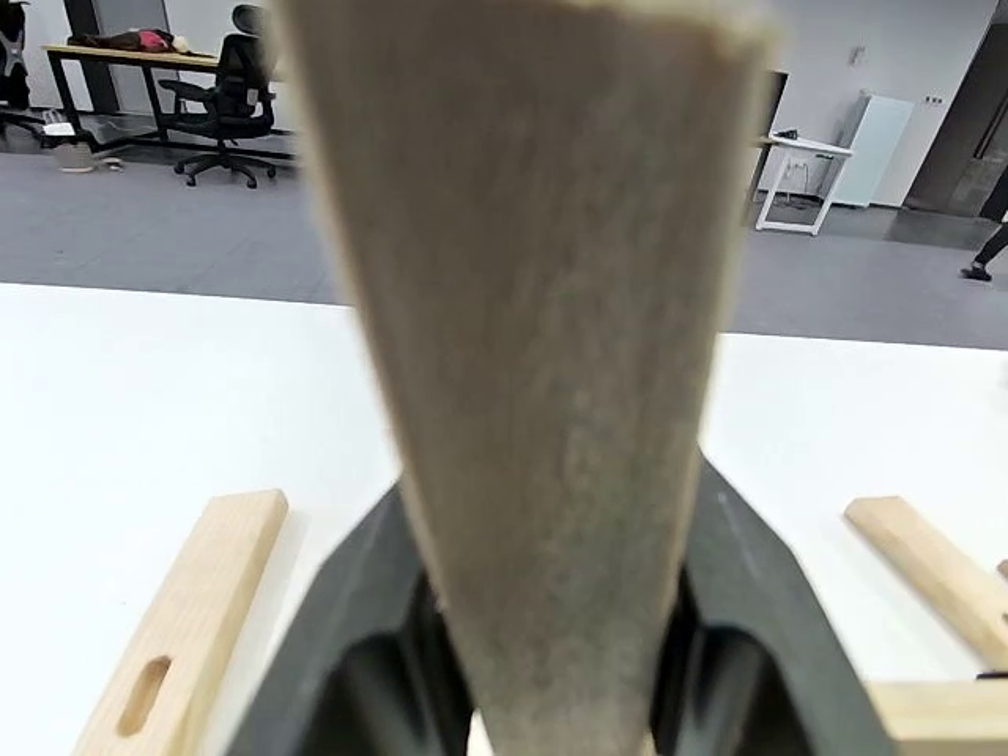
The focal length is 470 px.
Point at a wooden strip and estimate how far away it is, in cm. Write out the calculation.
Position in the image: (197, 633)
Edge pixels: (148, 608), (230, 651)
Size in pixels = √((230 − 148)² + (651 − 608)²) = 93 px
Real size ≈ 4.4 cm
Depth = focal length × real size ÷ size in pixels = 470 × 4.4 ÷ 93 = 22.2 cm
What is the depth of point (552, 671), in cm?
6.0
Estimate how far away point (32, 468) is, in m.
0.288
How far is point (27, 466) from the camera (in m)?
0.288
